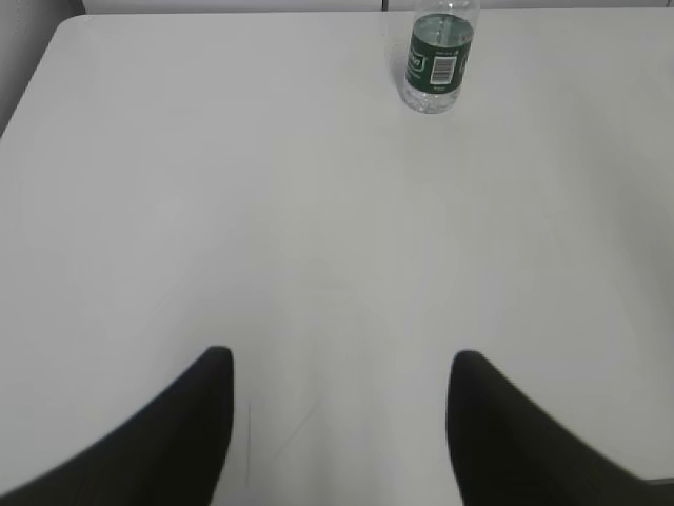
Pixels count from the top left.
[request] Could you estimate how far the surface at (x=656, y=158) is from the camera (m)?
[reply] 0.495
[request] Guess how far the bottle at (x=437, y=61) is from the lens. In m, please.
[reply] 0.488
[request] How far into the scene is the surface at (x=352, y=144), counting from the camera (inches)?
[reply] 19.8
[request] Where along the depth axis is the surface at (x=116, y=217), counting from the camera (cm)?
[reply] 43.9
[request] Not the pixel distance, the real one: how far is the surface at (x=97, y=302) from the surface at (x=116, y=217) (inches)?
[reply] 3.3
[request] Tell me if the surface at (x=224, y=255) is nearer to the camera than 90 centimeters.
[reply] Yes
